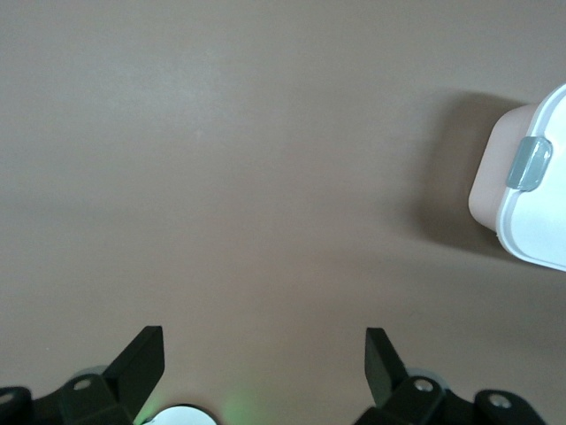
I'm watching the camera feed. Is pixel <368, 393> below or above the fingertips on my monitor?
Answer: Below.
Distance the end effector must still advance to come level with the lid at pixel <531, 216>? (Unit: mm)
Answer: 275 mm.
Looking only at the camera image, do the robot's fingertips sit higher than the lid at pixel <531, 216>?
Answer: No.
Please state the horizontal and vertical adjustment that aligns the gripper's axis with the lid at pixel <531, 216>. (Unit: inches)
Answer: Right 12.8 in, up 1.5 in.
